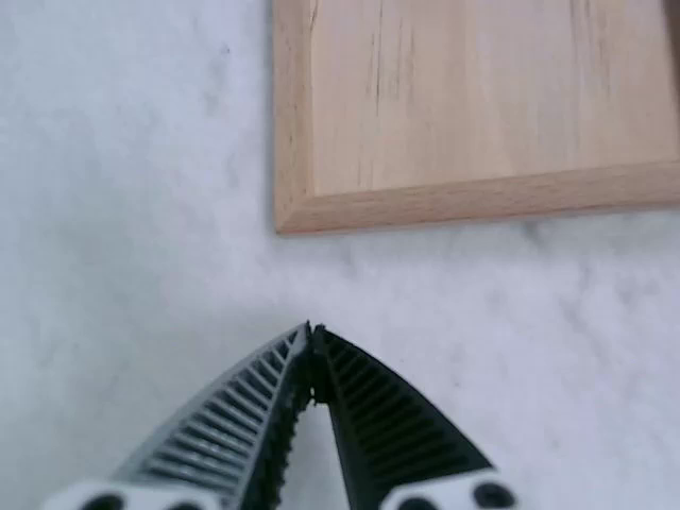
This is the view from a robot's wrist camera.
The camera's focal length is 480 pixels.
<question>Which of the spot at x=264, y=298 and the spot at x=396, y=471 is at the front, depth-wise?
a. the spot at x=264, y=298
b. the spot at x=396, y=471</question>
<answer>b</answer>
<question>Tell me the distance from the camera to the spot at x=232, y=21.
a. 4 inches
b. 6 inches</question>
<answer>b</answer>
<question>How much further from the camera does the spot at x=243, y=82 appear to be than the spot at x=185, y=454?
a. 3 inches
b. 5 inches
c. 1 inch
d. 2 inches</question>
<answer>a</answer>
<question>Along the viewing direction, how far away is the spot at x=73, y=282?
a. 9 inches
b. 6 inches</question>
<answer>b</answer>
<question>What's the depth to the spot at x=102, y=396?
a. 3 inches
b. 6 inches</question>
<answer>b</answer>
